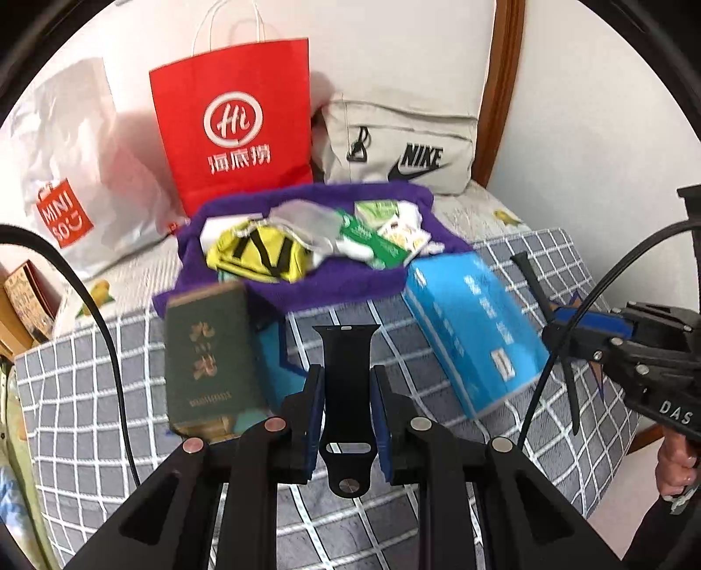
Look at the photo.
Question: Can you see whether the short black watch strap near (347, 372) or the surface at (315, 442) is farther from the camera?
A: the surface at (315, 442) B: the short black watch strap near (347, 372)
Answer: B

Question: Depth of the surface at (398, 189) from the viewer?
A: 22.9 inches B: 32.9 inches C: 16.0 inches D: 47.1 inches
Answer: C

Question: From where the camera sits, does the surface at (400, 510) lie nearer than the surface at (565, 301)?
A: Yes B: No
Answer: A

Question: Tell me how far into the scene the surface at (407, 329) sits, measured from the camera.
A: 17.8 inches B: 10.8 inches
Answer: B

Question: Work out how far the surface at (298, 178) is from the camera's viewpoint.
A: 15.5 inches B: 7.2 inches C: 10.5 inches D: 22.8 inches
Answer: A

Question: How much distance separates the camera from the surface at (147, 215)?
A: 33.6 inches B: 12.1 inches C: 20.1 inches
Answer: B

